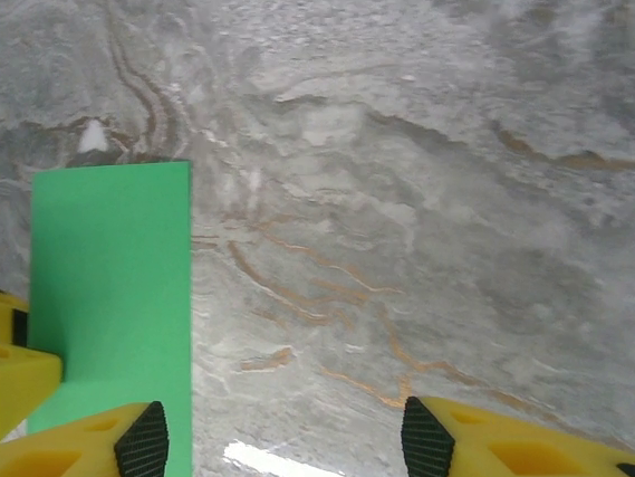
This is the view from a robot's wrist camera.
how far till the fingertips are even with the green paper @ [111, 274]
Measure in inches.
Roughly 4in

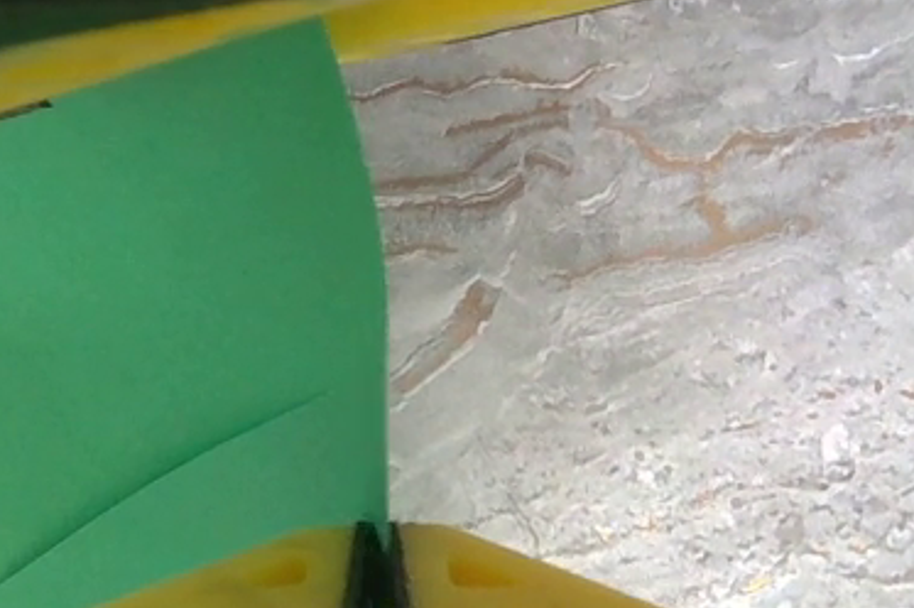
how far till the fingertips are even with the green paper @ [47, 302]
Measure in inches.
Roughly 2in

